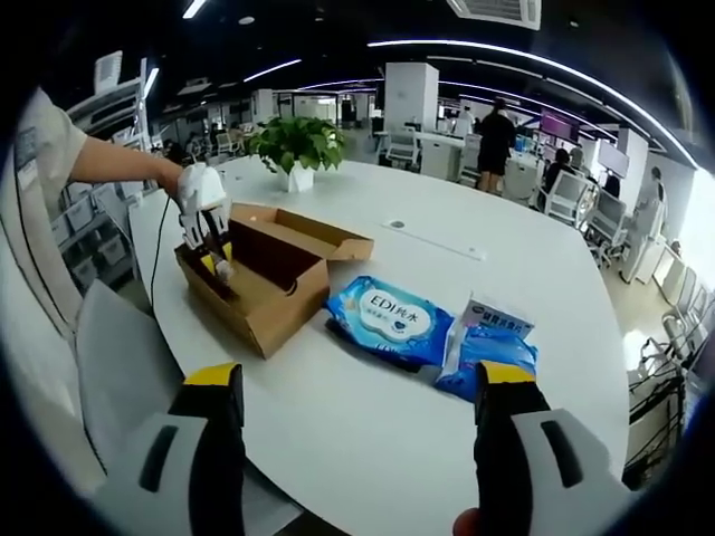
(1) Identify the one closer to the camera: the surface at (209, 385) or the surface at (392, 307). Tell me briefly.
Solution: The closer one is the surface at (209, 385).
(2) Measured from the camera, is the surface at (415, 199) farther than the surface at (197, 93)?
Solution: No
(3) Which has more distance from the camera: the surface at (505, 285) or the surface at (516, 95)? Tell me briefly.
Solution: That's the surface at (516, 95).
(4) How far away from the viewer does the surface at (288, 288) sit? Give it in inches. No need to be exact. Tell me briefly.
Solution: 17 inches or so.
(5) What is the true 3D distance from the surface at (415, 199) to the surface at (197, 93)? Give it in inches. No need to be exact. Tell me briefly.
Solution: Around 268 inches, point to point.
